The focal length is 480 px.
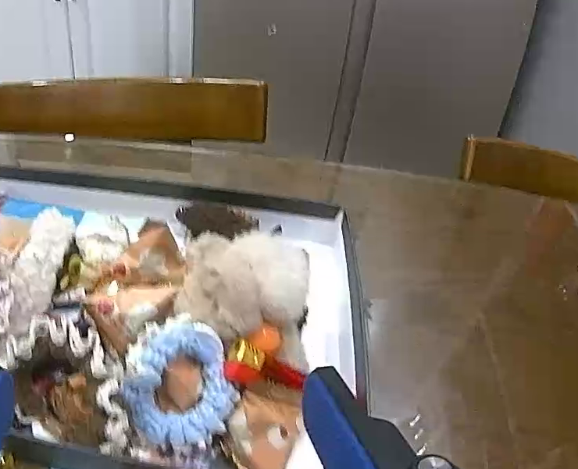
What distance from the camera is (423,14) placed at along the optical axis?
1.103m

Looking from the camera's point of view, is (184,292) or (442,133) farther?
(442,133)

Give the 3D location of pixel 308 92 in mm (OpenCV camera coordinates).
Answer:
(63, -374, 1247)

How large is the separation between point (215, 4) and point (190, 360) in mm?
1060

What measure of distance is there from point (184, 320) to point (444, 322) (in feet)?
0.708

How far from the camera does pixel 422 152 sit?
1.367m

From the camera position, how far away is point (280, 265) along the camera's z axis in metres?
0.252

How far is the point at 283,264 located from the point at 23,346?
0.137 meters

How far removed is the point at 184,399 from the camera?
0.223m

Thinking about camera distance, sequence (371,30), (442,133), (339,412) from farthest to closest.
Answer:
(442,133), (371,30), (339,412)

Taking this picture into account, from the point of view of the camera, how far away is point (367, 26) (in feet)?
3.724

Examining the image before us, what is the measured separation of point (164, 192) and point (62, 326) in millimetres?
173

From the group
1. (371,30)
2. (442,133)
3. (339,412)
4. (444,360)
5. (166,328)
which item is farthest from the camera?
(442,133)

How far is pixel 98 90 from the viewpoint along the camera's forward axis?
52.4 centimetres

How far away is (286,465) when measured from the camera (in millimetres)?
219

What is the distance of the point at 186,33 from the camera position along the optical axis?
4.978 ft

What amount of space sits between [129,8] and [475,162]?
1.350m

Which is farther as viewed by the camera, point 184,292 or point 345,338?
point 345,338

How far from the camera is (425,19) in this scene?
43.73 inches

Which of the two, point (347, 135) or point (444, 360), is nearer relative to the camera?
point (444, 360)

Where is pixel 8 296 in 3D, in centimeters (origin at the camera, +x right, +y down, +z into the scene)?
(-15.0, 3.5, 22.7)

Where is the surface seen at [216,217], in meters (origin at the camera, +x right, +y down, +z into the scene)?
(-0.050, -0.012, 0.328)

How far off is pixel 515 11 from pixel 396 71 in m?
0.393
